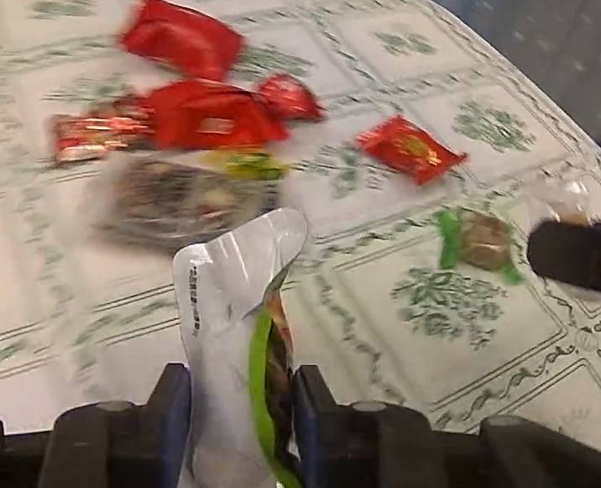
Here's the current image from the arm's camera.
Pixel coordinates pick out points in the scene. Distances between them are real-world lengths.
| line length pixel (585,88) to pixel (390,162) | 105.2 cm. |
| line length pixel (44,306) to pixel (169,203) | 6.5 cm. |
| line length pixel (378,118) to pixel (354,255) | 10.1 cm. |
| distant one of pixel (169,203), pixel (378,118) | Pixel (378,118). |
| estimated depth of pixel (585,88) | 116.4 cm. |
